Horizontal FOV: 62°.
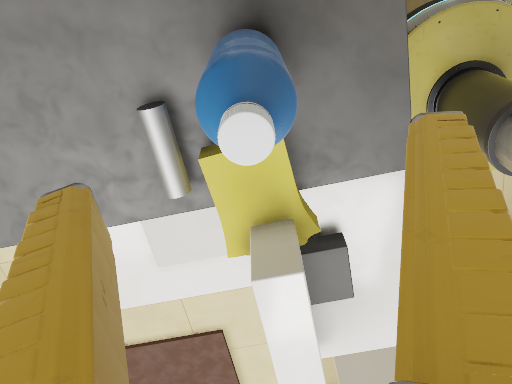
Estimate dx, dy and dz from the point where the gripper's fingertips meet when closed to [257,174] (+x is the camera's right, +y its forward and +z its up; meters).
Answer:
(0.003, 0.278, 0.014)

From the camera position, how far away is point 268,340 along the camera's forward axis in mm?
423

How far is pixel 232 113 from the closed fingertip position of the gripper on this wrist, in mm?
75

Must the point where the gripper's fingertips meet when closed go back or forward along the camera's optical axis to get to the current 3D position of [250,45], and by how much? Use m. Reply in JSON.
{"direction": "forward", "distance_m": 0.142}

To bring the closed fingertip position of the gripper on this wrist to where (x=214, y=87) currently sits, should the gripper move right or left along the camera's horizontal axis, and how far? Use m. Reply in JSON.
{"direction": "left", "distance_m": 0.025}

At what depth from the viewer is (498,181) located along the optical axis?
56.95 inches

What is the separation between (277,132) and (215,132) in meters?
0.041

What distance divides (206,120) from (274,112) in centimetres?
4.7

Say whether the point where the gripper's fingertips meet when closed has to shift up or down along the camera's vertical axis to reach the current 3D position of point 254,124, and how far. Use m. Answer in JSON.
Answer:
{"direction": "up", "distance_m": 0.032}

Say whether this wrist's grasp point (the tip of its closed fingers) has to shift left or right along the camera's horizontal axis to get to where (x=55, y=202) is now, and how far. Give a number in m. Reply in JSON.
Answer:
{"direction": "left", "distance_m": 0.068}

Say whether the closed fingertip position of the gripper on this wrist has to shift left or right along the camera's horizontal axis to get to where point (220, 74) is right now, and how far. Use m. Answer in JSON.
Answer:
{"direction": "left", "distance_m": 0.021}

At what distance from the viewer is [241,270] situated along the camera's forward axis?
0.950m

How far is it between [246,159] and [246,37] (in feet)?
0.510

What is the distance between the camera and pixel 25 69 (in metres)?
0.429

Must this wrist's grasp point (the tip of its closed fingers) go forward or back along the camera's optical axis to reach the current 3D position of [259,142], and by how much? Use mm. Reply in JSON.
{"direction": "forward", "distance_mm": 67}

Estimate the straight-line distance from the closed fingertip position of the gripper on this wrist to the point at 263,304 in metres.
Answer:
0.259

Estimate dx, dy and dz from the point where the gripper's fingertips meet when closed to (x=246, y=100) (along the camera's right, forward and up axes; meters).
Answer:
(-0.004, 0.089, 0.051)

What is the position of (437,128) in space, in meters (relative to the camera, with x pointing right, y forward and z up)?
(0.059, 0.139, 0.021)

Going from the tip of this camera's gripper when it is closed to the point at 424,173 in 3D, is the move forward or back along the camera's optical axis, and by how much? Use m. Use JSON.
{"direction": "back", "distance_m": 0.053}

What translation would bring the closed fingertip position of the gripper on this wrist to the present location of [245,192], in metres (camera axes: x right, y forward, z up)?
(-0.009, 0.287, -0.005)
